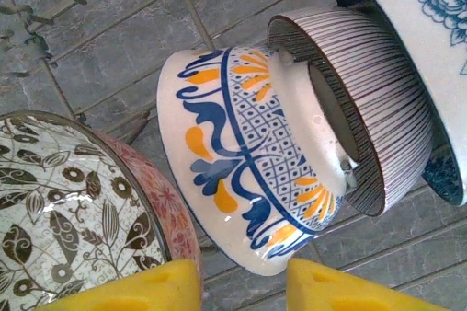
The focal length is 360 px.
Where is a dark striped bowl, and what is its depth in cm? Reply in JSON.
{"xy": [369, 74], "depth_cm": 13.7}
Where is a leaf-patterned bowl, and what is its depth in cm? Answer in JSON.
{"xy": [50, 207], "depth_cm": 16.4}
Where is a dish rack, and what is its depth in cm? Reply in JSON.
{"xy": [9, 24], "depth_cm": 28.3}
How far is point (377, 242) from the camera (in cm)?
26.2
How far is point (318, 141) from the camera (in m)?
0.145
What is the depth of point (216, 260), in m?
0.282
